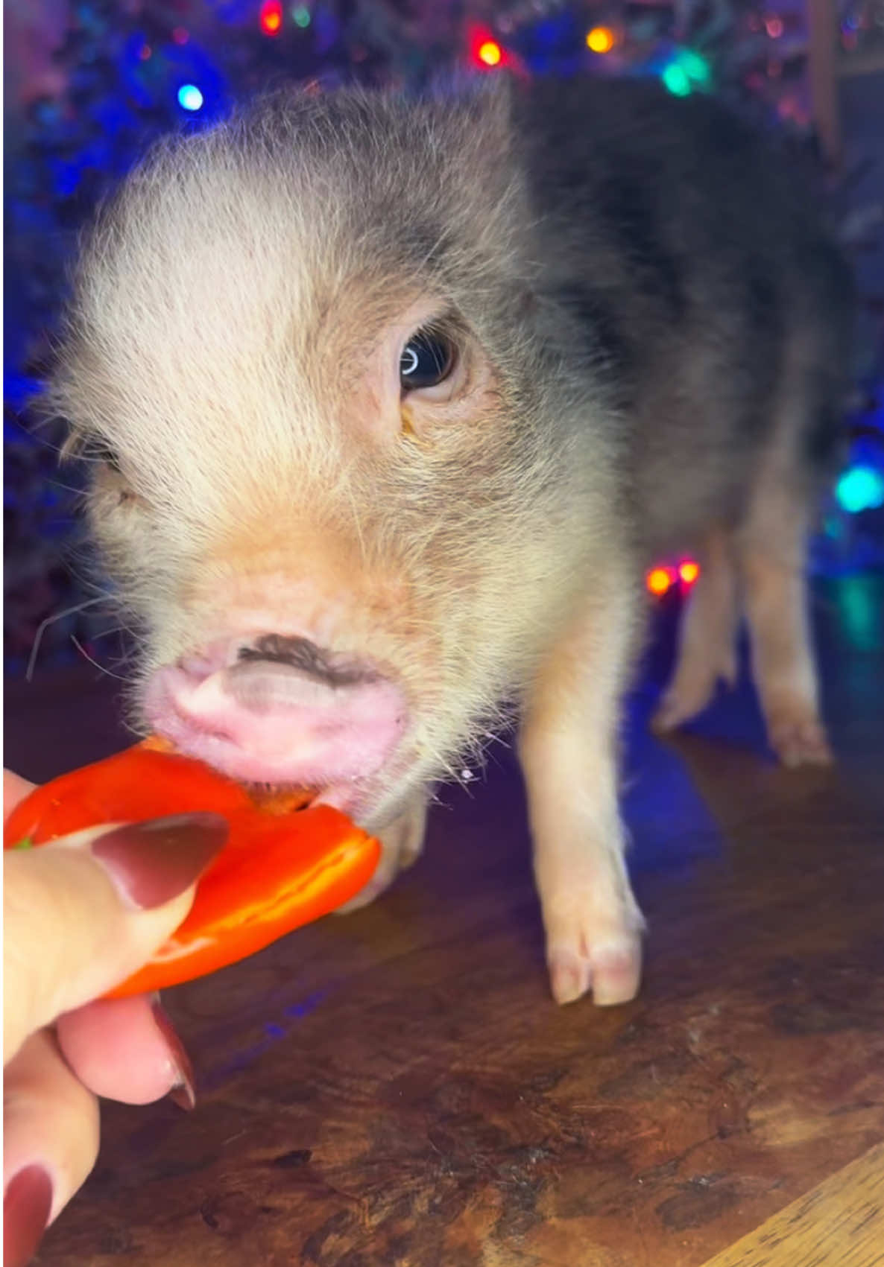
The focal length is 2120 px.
- i need the depth for the piglet
Use m. Format: JSON
- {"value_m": 0.379}
